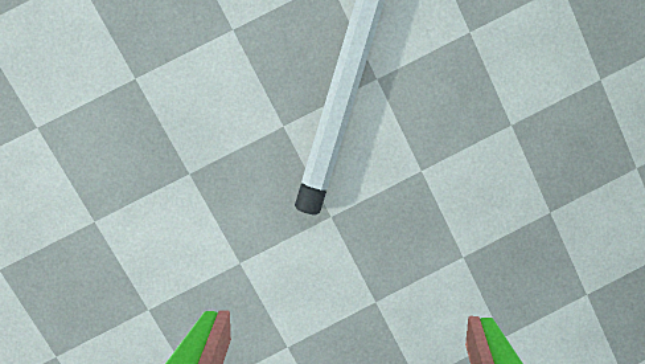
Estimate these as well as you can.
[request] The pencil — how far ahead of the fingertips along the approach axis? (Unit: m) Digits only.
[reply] 0.105
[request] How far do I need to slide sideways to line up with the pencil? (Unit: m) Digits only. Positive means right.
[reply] -0.003
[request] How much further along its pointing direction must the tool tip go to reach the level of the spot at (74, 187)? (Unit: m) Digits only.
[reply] 0.100
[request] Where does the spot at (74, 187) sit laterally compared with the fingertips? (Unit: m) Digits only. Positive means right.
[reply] -0.104
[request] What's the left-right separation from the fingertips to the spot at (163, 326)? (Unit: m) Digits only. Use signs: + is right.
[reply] -0.075
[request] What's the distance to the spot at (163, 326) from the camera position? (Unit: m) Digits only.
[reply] 0.240
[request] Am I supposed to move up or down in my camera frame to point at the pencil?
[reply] up
